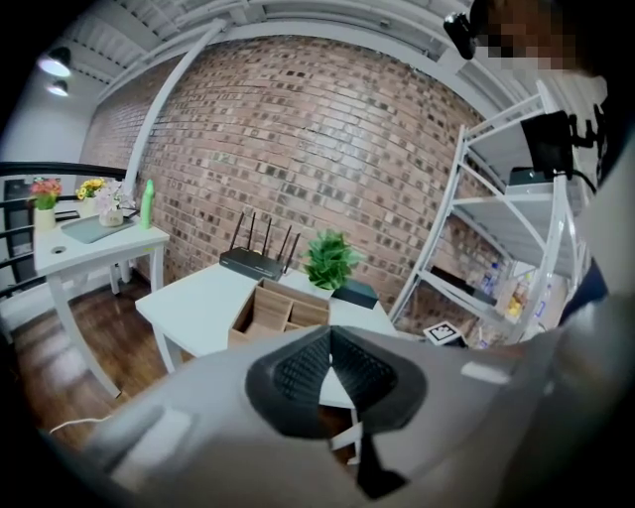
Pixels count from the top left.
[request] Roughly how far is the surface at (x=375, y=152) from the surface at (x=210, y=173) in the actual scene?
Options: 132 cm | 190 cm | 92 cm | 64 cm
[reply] 92 cm
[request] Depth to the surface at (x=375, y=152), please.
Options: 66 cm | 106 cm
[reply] 66 cm
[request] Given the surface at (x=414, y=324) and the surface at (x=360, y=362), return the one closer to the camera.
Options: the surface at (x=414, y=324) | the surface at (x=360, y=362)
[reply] the surface at (x=360, y=362)
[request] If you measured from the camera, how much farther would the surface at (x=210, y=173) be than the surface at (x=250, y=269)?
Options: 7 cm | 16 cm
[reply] 16 cm
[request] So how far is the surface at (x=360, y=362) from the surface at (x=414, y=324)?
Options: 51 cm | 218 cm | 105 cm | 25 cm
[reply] 105 cm
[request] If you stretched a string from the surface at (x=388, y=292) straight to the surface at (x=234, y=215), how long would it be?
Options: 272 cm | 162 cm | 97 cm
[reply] 97 cm
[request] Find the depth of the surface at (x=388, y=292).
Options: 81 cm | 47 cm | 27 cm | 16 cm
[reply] 81 cm
